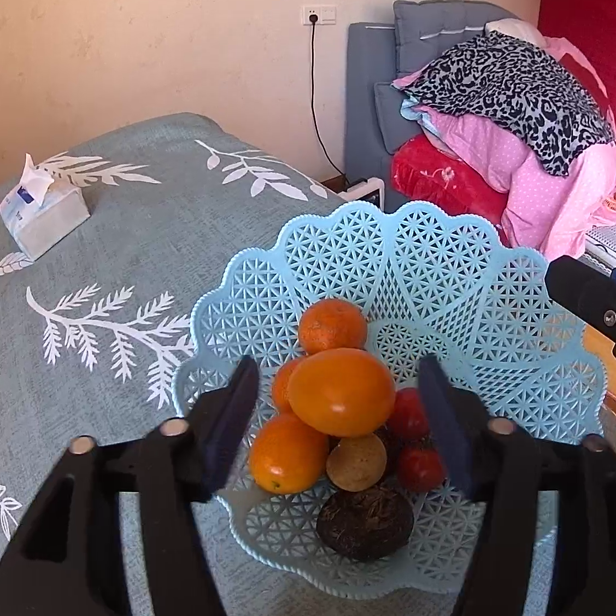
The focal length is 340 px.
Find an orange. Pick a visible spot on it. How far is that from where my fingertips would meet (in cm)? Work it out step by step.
Where the fingertips would meet: pixel (337, 362), depth ≈ 13.1 cm
Orange: pixel (340, 391), depth ≈ 11.6 cm
Forward = object depth − fingertip depth = 11.6 − 13.1 = -1.5 cm
Right of the fingertips ≈ 0.1 cm
Down from the fingertips ≈ 0.7 cm
Distance = √(forward² + right² + down²) = √((-1.5)² + 0.1² + 0.7²) = 1.7 cm
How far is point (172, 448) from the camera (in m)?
0.065
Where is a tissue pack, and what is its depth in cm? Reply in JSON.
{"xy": [54, 213], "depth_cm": 25.8}
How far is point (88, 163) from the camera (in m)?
0.383
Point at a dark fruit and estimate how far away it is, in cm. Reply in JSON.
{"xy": [367, 524], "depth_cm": 10.4}
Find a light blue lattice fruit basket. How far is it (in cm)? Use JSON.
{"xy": [434, 282], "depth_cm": 22.1}
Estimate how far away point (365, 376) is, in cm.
11.9
